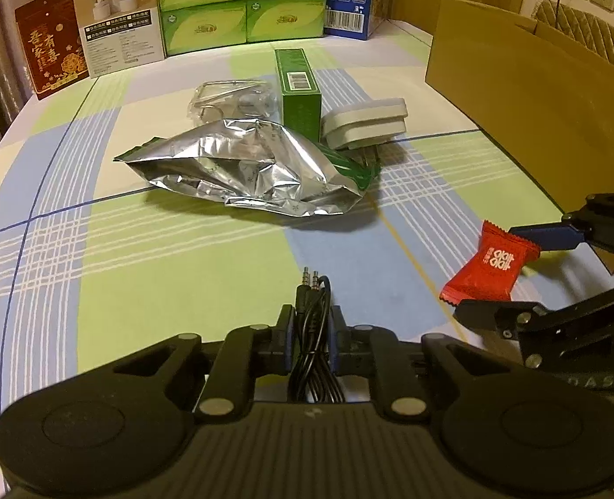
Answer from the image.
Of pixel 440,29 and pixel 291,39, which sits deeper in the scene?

Pixel 291,39

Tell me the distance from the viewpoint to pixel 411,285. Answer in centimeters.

19.0 centimetres

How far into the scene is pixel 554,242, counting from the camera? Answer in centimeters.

16.0 centimetres

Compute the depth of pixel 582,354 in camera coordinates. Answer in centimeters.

9.1 centimetres

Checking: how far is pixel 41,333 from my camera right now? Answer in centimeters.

15.5 centimetres

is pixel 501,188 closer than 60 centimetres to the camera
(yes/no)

Yes

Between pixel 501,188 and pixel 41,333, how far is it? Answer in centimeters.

37.2 centimetres

